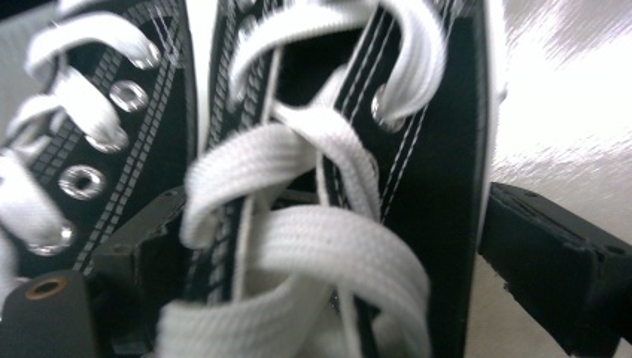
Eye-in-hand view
Prompt: What's the z-distance of point 75,55 from the camera in cm? No need to be exact.
Response: 11

Prompt: From where this photo was taken, how far away is point 33,161 in cm? No need to be exact.
Response: 9

Prompt: What's the camera depth reading for point 164,246 in cm? No need to be exact.
Response: 7

Prompt: How far into the scene is point 52,163, counting from the camera in cm? No need to be exact.
Response: 9

Prompt: Less than 8.5 cm between the lens and point 58,55? Reply YES or NO.
Response: NO

Prompt: Need depth of point 108,179 from the camera. I need it in cm. No need to be exact.
Response: 10

Prompt: Where along the depth axis is point 616,248, counting from the camera in cm? No need to be exact.
Response: 6

